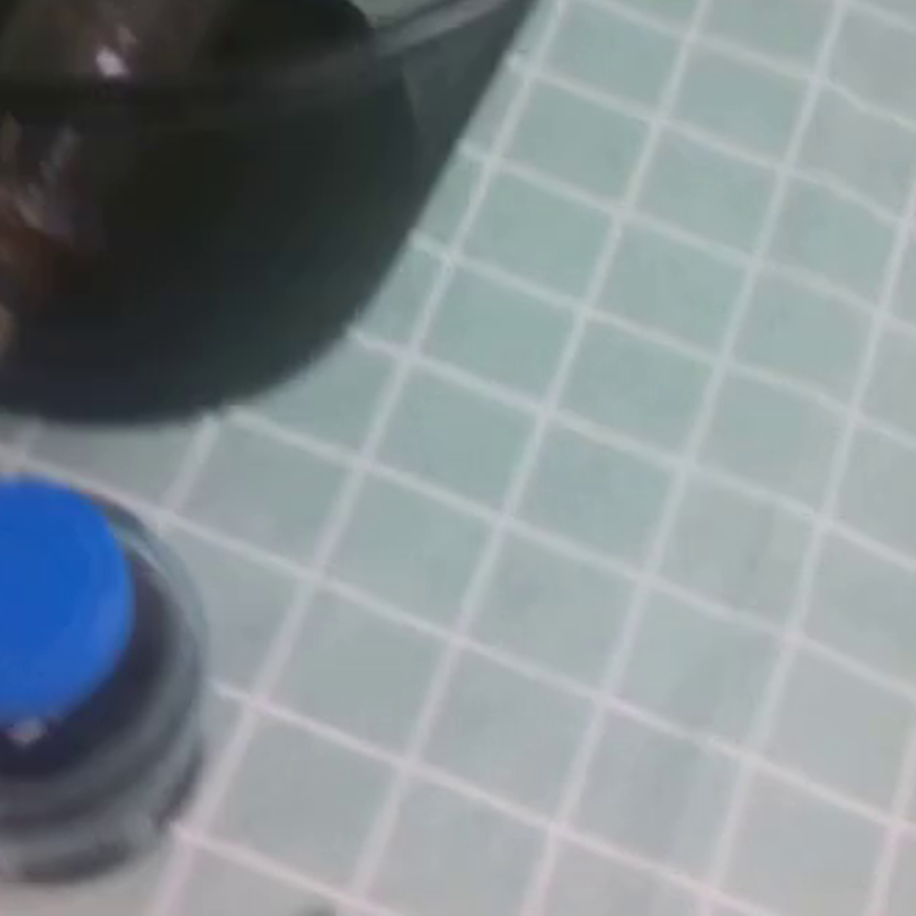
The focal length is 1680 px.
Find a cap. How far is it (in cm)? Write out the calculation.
Position in the image: (6, 609)
Opposite edges: (8, 481), (8, 725)
Apparent span = 725 - 481 = 244 px
True span ≈ 4.8 cm
Distance = focal length × true span / apparent span = 1680 × 4.8 / 244 = 33.0 cm
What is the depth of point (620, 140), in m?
0.607
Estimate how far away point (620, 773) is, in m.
0.508
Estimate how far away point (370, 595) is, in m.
0.521
